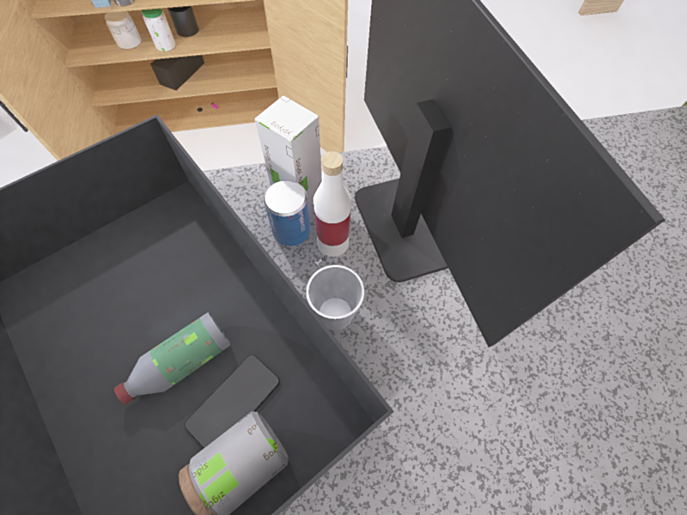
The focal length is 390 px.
- In this picture, how far from the camera is point (60, 184)?
1) 129.5 centimetres
2) 63.1 centimetres
- 2)
- The box at pixel (291, 145) or the monitor at pixel (486, 166), which one's closer?
1) the monitor
2) the box
- 1)
- How much distance lies between the bottle at pixel (174, 359) and the box at pixel (291, 145), point to point?
1) 352.9 centimetres
2) 77.8 centimetres
3) 165.7 centimetres
4) 36.5 centimetres
- 4)
- Estimate the distance from the camera to the jar at pixel (233, 467).
1) 48.5 centimetres
2) 31.3 centimetres
- 1)
- Let me know whether point (112, 87) is farther from the camera than 67 centimetres.
1) No
2) Yes
- 2)
